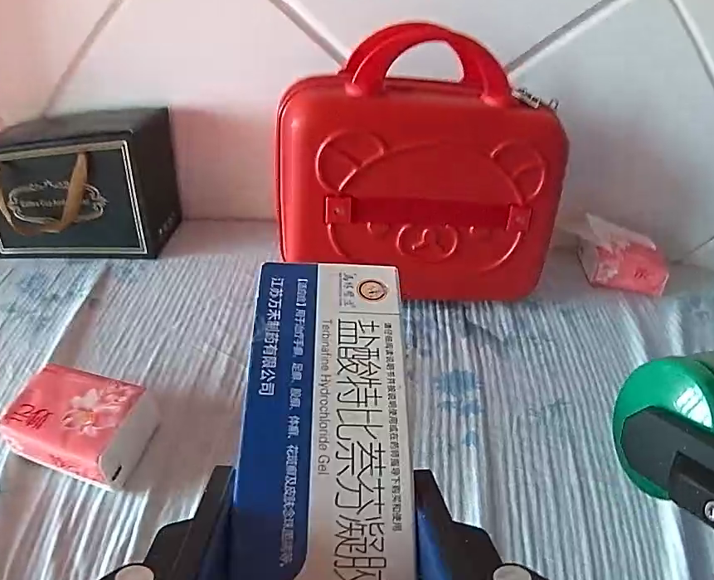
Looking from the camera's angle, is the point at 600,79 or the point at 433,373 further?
the point at 600,79

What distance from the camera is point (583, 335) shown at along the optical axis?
0.549 m

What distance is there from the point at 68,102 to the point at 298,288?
68.6cm

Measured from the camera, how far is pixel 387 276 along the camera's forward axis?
14.5cm

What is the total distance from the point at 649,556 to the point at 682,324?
1.192 ft

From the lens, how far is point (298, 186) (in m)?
0.476

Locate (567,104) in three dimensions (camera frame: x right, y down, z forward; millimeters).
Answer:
(280, -251, 607)

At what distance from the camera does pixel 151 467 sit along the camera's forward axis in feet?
1.235

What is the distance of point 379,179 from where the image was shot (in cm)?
47.2

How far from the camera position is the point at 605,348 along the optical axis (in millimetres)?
534

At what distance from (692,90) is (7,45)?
97.8 centimetres

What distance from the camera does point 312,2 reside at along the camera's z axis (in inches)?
21.87

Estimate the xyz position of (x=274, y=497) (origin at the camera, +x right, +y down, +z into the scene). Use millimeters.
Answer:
(-17, 44, 100)

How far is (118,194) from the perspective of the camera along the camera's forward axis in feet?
1.884

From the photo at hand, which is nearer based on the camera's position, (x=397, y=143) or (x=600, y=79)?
(x=397, y=143)

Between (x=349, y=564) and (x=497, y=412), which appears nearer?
(x=349, y=564)

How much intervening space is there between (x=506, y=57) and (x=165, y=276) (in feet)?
1.671
